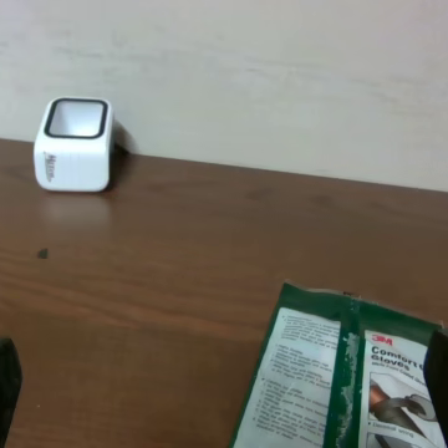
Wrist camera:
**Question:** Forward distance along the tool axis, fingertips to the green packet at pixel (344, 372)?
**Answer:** 0.142m from the fingertips.

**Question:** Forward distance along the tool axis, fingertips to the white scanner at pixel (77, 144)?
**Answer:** 0.393m from the fingertips.

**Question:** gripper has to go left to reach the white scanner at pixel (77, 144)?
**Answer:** Yes

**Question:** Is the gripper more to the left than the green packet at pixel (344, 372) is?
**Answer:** Yes

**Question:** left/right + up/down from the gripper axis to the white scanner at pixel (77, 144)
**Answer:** Move 0.164m to the left and 0.042m down.

